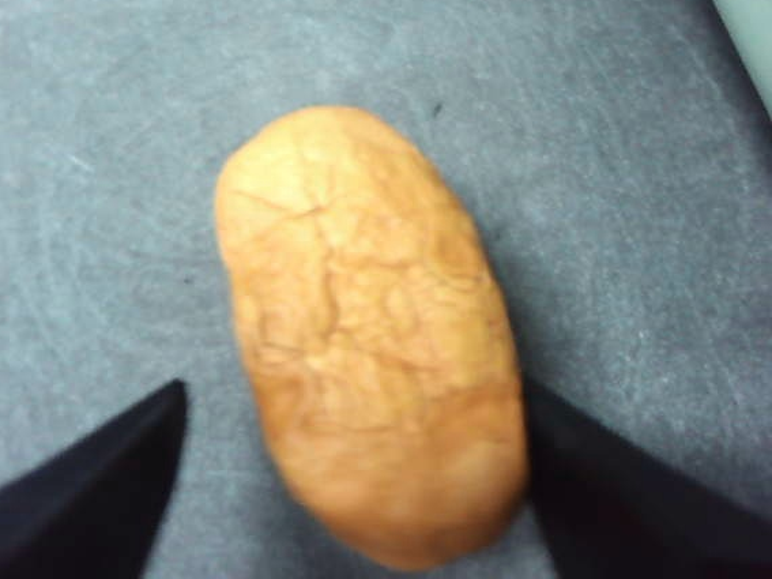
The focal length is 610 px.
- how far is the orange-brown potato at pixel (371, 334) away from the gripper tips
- The gap from the gripper tips to the orange-brown potato at pixel (371, 334) is around 2.4cm.
